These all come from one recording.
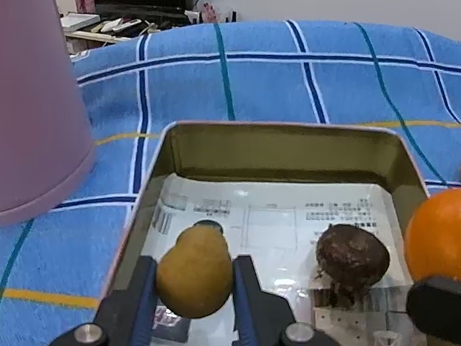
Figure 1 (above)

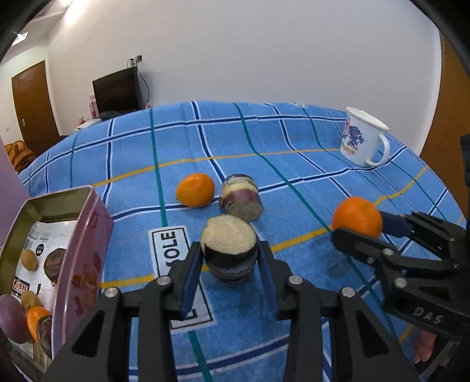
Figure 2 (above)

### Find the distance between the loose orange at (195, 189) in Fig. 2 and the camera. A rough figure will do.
roughly 7 inches

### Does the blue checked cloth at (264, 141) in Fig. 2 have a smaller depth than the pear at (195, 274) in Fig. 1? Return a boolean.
false

